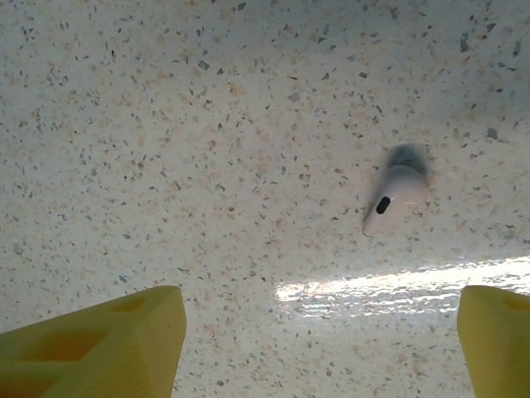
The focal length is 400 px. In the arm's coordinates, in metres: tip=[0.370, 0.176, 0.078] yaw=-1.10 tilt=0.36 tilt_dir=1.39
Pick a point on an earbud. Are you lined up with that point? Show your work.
Earbud: pixel (405, 186)
Going straight down, the gripper lands at: (367, 211)
Gap right in the image: about 0.014 m
Gap up in the image: about 0.013 m
Image right, in the arm's axes = (cos(yaw), sin(yaw)) = (cos(-1.10), sin(-1.10)) = (0.454, -0.891)
Image up, in the arm's axes = (-sin(yaw), cos(yaw)) = (0.891, 0.454)
Move = gap right * image right + gap up * image up = 0.014 * (0.454, -0.891) + 0.013 * (0.891, 0.454) = (0.018, -0.007) m
Goal = tip + move = (0.370, 0.176) + (0.018, -0.007) = (0.388, 0.169) m
Distance to move = sqrt(0.018^2 + (-0.007)^2) = 0.019 m
Lined up (within 0.02 m)? 0.019 < 0.02, so yes
